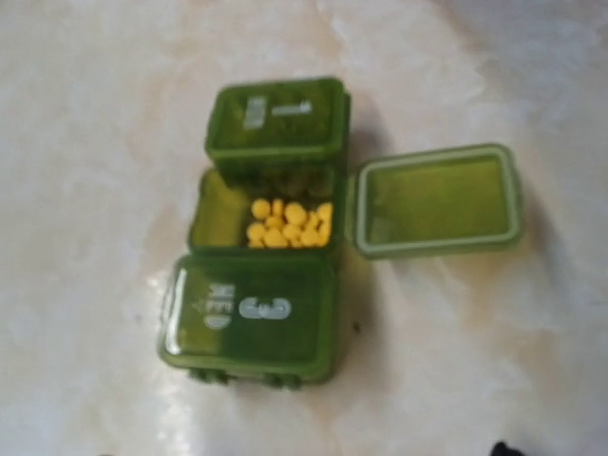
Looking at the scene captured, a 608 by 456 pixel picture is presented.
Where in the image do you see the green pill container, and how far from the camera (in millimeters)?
(257, 304), 109 millimeters

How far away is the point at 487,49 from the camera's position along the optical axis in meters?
0.168

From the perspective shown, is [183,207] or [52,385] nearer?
[52,385]

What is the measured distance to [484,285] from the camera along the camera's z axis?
126mm

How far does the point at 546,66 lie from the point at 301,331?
132mm

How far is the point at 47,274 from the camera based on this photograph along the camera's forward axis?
0.509ft

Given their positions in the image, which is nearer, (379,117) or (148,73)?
(379,117)

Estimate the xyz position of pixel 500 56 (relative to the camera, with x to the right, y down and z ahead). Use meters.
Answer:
(0.074, -0.063, 0.166)

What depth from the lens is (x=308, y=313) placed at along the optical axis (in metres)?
0.105

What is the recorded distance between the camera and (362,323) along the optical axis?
128 millimetres

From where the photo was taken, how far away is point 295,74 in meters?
0.179

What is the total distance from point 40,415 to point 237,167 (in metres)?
0.095

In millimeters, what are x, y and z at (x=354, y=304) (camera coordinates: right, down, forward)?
(15, 21, 131)

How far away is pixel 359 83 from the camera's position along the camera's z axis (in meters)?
0.171

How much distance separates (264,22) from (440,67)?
0.080m

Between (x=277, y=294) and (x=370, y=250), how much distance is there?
0.025 meters

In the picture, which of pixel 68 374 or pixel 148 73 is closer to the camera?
pixel 68 374

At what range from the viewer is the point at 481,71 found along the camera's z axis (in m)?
0.164
